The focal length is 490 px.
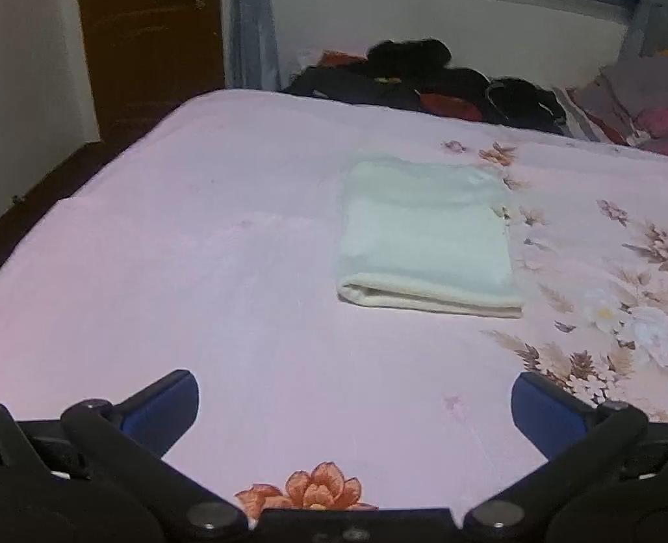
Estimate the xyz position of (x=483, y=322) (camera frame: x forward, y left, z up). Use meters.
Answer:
(0.449, -0.143, -0.050)

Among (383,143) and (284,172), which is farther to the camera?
(383,143)

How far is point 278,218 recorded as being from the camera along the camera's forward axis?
0.566m

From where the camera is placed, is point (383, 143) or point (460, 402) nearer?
point (460, 402)

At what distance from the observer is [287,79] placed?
7.076ft

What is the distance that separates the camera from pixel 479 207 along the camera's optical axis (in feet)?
1.755

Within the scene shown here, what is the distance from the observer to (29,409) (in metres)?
0.331

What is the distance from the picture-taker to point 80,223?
0.534 metres

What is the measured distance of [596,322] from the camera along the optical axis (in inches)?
17.58

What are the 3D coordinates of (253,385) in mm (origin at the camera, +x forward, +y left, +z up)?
(381, 65, -92)

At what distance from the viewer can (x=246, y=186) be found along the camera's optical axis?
0.619m

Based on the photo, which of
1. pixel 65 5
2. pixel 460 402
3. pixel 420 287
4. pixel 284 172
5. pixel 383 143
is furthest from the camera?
pixel 65 5

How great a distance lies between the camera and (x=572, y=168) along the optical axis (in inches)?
28.18

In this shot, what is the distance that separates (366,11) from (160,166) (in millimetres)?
1718

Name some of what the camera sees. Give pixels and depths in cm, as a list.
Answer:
- pink floral bedsheet [213, 289]: 46.8 cm
- cream garment [429, 240]: 49.6 cm

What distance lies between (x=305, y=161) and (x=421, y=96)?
0.936m

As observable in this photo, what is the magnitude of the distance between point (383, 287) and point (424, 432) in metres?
0.146

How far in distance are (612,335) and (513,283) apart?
120 mm
